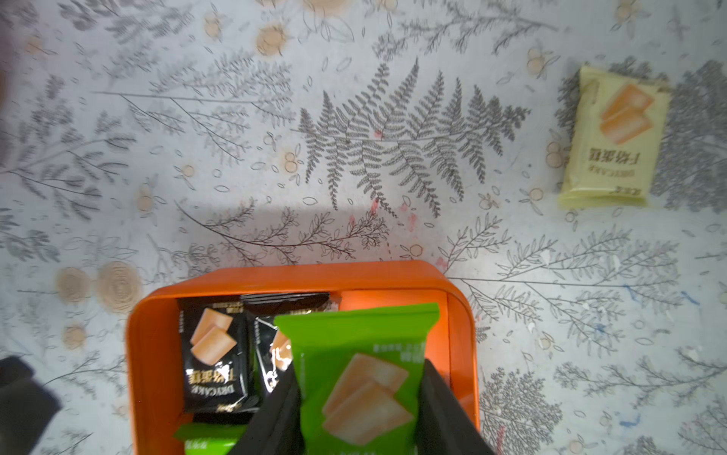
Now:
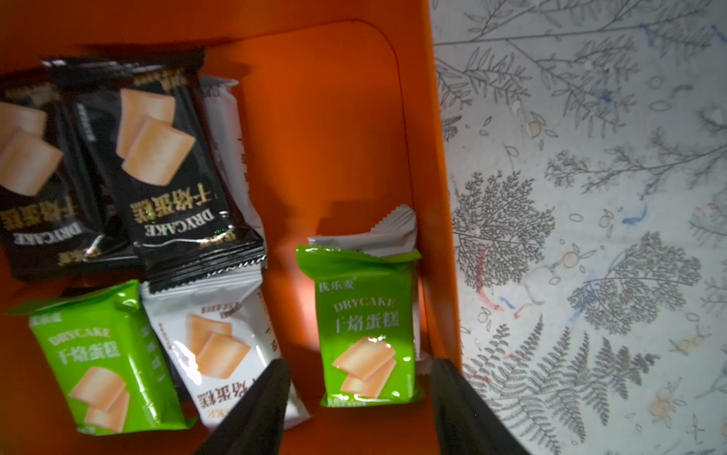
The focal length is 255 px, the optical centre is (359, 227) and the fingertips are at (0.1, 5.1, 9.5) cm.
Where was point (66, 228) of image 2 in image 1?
[225, 387]
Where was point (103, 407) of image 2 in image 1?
out of view
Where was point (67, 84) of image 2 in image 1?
[252, 306]
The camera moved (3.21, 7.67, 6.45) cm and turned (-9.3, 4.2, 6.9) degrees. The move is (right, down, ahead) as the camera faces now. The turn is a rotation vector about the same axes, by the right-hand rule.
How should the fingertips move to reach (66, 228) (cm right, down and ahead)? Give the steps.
In image 1: (225, 387)
Lens distortion: small
With the camera's turn undone = (225, 387) rotated by (9.3, -4.2, -6.9) degrees = (231, 354)
Disparity in x = 231 - 66 = 165 px
Pixels from centre = 231 - 359 = -128 px
Depth = (focal length * move right - pixels from centre * move ahead) / disparity = (255 * 3.21 - (-128) * 6.45) / 165 = (818.55 - (-825.6)) / 165 = 1644.15 / 165 = 10.0 cm
Right of the camera = (x - centre x) * depth / focal length = (66 - 359) * 10.0 / 255 = -11.5 cm
Down from the camera = (y - centre y) * depth / focal length = (228 - 227) * 10.0 / 255 = 0.0 cm
Offset = (right, down, depth) - fingertips = (-11.5, 0.0, 10.0) - (0.1, 5.1, 9.5) = (-11.6, -5.1, 0.5) cm
Between the fingers? no
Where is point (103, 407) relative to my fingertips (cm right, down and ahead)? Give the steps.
In image 1: out of view, so can't triangulate
Estimated depth ≈ 11.2 cm
Right of the camera ≈ -11.3 cm
Down from the camera ≈ 7.4 cm
Offset = (right, down, depth) - fingertips = (-11.3, 7.4, 11.2) - (0.1, 5.1, 9.5) = (-11.4, 2.3, 1.7) cm
Between the fingers? no
